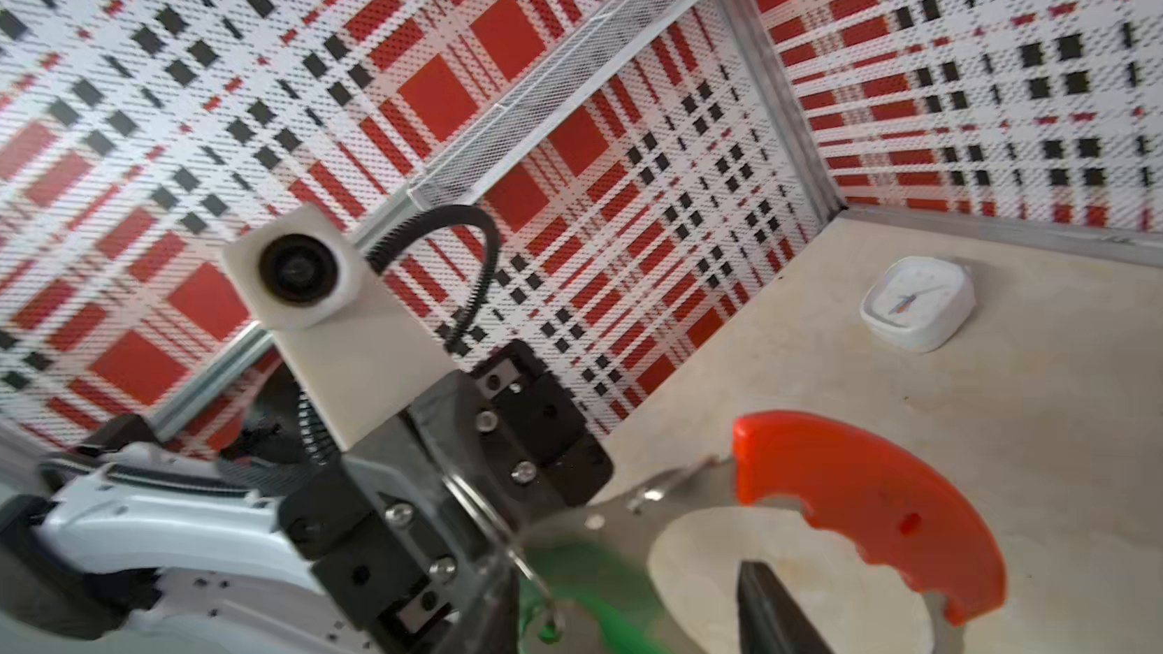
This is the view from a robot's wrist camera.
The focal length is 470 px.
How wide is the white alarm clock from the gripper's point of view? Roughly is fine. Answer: roughly 95 mm
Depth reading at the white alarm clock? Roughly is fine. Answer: roughly 498 mm
